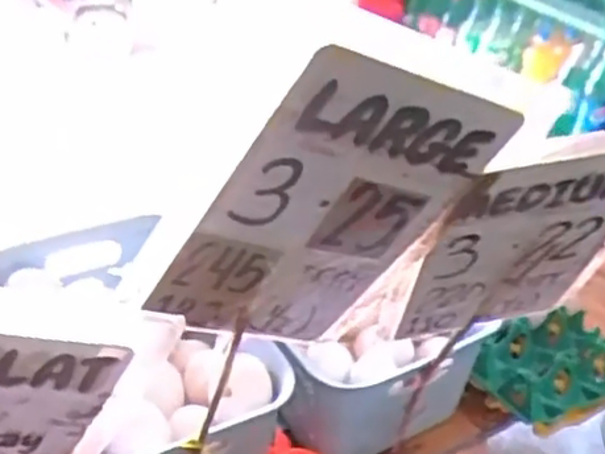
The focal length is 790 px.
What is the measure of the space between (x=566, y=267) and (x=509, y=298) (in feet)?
0.125

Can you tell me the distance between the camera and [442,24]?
2813 mm

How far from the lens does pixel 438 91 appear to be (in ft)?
1.013

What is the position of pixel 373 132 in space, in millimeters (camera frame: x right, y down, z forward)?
(28, -37, 316)

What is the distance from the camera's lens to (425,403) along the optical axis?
61.3 cm

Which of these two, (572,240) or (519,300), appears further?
(519,300)

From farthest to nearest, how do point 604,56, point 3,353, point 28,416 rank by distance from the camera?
point 604,56 > point 28,416 > point 3,353

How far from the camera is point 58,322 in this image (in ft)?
2.119

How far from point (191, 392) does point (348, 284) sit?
0.233 meters

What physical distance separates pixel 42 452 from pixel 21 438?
1.6 cm

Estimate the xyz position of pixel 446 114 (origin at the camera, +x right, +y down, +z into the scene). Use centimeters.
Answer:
(5.7, -4.5, 31.9)

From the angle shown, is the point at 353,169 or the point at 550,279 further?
the point at 550,279

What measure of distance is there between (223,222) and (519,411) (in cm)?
40.4

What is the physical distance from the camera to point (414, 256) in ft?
1.279

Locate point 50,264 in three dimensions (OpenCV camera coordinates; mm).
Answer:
(-204, 31, 637)

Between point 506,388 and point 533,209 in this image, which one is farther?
point 506,388

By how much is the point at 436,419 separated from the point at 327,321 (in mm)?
290

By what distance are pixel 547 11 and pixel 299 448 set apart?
2.153 m

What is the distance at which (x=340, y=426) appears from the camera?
578 millimetres

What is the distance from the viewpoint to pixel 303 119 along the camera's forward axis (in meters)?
0.300

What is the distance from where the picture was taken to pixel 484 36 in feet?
9.317

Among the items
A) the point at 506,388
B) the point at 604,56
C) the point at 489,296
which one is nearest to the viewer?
the point at 489,296

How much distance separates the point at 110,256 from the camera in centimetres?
67.0
